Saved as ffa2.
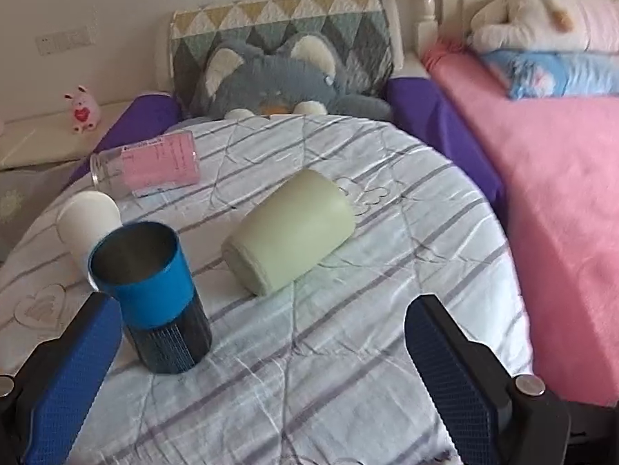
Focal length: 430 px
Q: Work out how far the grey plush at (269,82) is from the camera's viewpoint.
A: 111.4 cm
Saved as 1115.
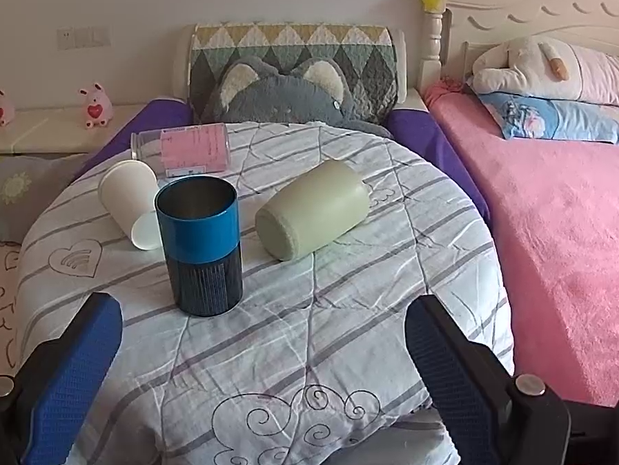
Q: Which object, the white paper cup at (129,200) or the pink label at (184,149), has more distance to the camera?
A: The pink label
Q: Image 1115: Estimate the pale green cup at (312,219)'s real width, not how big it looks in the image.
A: 7.6 cm
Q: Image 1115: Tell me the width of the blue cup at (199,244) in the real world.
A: 6.3 cm
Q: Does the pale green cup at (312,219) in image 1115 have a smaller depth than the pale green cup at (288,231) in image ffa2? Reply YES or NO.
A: NO
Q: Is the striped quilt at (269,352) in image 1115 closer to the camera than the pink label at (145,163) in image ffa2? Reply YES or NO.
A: YES
